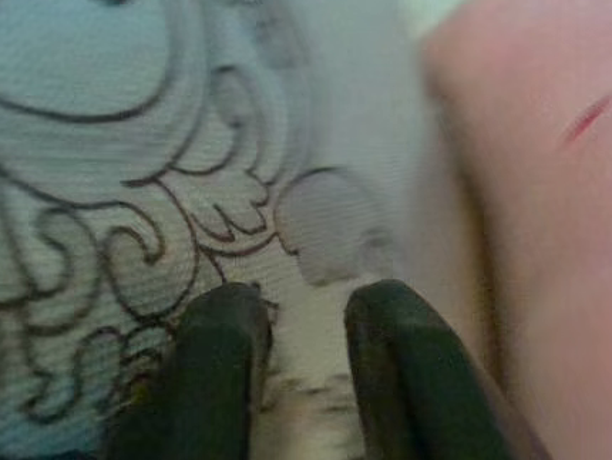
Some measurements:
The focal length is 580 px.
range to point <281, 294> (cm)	12.3
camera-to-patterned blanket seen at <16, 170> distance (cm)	7.9
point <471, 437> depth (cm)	6.2
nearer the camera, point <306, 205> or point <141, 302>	point <141, 302>
